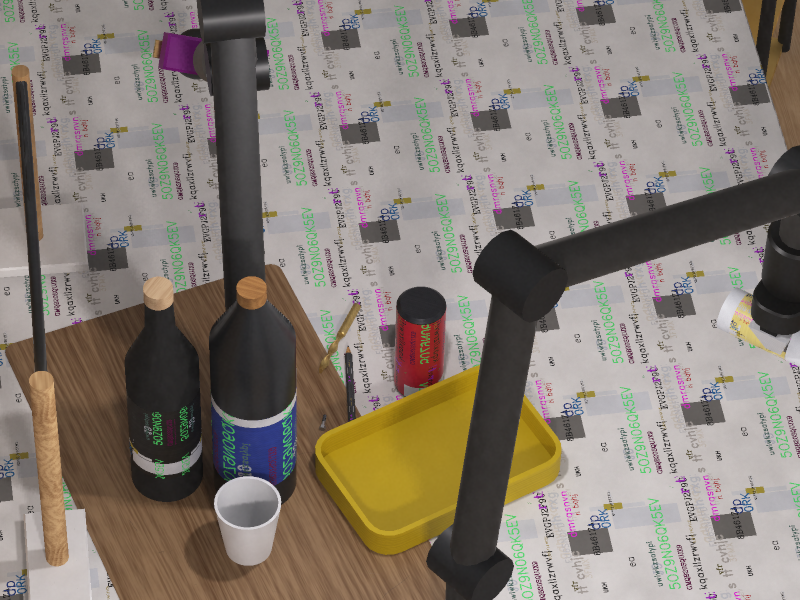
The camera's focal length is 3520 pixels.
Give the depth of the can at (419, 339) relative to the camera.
~3.72 m
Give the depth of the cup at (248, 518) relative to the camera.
~3.67 m
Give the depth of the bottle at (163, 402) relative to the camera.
~3.58 m
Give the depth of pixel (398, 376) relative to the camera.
~3.79 m
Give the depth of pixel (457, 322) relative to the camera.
~3.88 m
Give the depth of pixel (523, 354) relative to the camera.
~3.20 m
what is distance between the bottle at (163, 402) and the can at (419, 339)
~0.30 m
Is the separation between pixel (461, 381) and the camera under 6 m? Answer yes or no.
Yes
